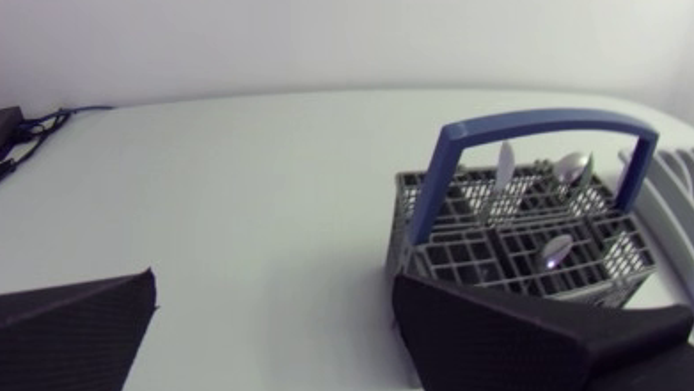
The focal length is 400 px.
Input: How far is the point at (80, 294) from where the picture was taken?
Output: Approximately 64 mm
Input: ok so the point at (473, 297) and the point at (579, 198), which one is further away from the camera in this shot
Output: The point at (579, 198)
Input: Check whether the point at (279, 247) lies at a greater depth than the point at (201, 39).
Output: Nope
Input: How far away from the viewer does the point at (4, 210) sit?
Output: Approximately 435 mm
Input: Tell me the distance from the viewpoint to the point at (609, 80).
Output: Approximately 780 mm
Input: What's the length of the vector from the point at (609, 80) to the point at (579, 198)?
Output: Approximately 669 mm
